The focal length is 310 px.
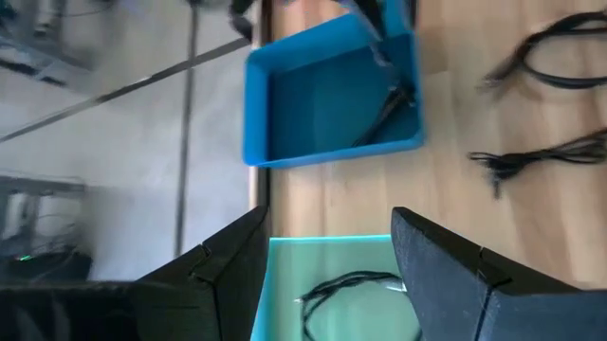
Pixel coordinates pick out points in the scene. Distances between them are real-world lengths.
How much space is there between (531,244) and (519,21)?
258mm

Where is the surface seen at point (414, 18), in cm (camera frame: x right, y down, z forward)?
(9.6, -13.6, 26.7)

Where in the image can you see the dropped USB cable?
[389, 109]

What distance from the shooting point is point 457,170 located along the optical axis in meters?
0.364

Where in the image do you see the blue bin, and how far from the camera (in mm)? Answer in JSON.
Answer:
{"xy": [313, 95], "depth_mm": 488}

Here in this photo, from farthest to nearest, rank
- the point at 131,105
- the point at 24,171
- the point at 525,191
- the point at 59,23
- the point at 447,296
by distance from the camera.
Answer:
the point at 24,171, the point at 59,23, the point at 131,105, the point at 525,191, the point at 447,296

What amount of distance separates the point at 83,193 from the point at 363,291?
3084 mm

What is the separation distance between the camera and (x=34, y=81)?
3.711 meters

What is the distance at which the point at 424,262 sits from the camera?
83mm

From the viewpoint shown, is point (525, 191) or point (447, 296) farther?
point (525, 191)

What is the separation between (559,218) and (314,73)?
0.371m

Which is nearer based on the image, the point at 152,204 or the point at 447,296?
the point at 447,296

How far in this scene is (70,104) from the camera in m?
3.170

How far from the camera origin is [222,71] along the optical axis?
2038 millimetres

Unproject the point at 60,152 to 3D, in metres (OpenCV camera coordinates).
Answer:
(-2.497, -0.211, 3.090)

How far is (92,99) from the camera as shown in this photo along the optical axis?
116.32 inches

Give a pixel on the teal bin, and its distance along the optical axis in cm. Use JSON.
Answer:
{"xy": [323, 241], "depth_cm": 43.6}

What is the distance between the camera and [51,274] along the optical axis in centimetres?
225.6

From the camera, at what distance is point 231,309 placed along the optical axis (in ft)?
0.223

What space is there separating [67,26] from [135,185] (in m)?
2.549
